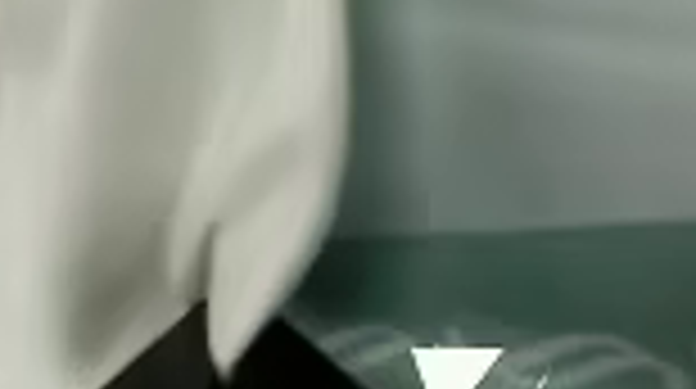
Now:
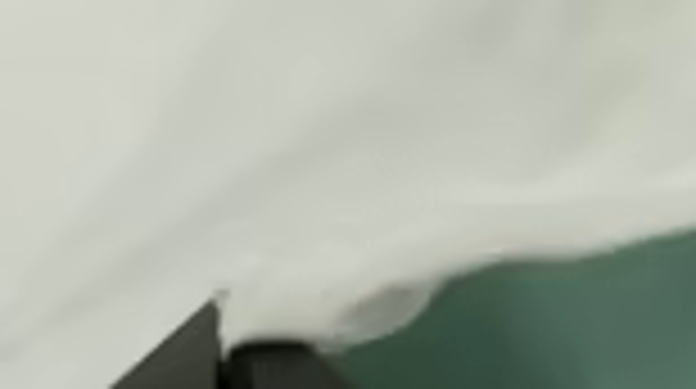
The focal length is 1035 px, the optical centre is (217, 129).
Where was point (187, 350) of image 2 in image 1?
on the gripper
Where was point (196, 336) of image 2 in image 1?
on the gripper
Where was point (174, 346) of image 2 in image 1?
on the gripper
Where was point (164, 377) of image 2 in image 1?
on the gripper
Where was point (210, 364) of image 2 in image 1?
on the gripper
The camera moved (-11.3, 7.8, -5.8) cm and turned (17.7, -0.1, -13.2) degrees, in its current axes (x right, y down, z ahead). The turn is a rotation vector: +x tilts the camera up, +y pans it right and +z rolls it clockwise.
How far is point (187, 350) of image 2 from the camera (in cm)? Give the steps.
Match in image 1: it moves with the camera, so can't triangulate
Depth by eye ≈ 16.6 cm
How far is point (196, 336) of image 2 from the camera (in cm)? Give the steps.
Match in image 1: it moves with the camera, so can't triangulate
Depth by eye ≈ 17.3 cm
